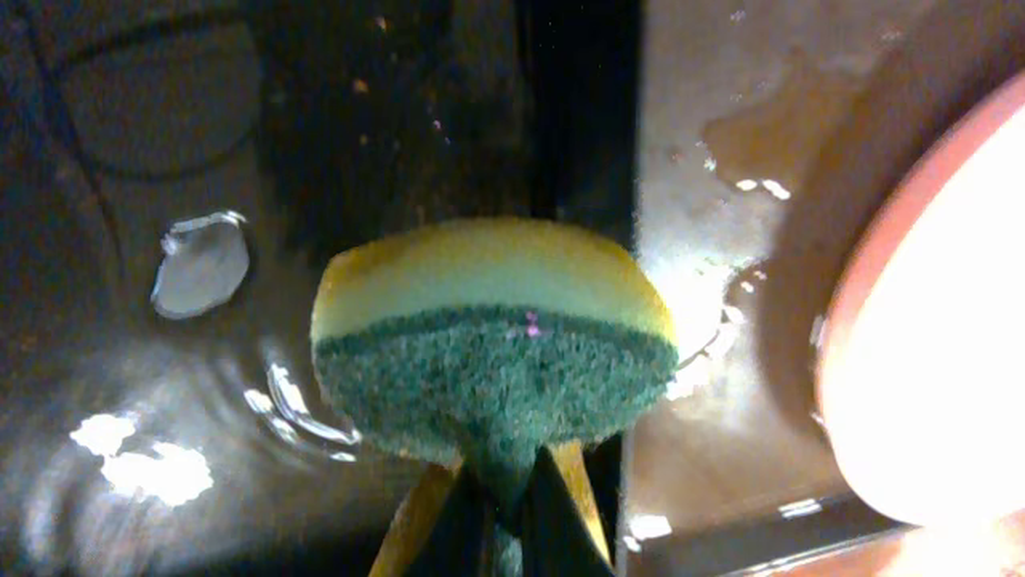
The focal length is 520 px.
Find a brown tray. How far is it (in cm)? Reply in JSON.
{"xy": [721, 193], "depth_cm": 14.1}
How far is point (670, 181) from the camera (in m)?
0.136
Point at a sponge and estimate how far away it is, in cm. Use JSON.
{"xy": [489, 338], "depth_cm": 7.1}
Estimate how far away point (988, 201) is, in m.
0.141
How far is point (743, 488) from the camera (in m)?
0.202
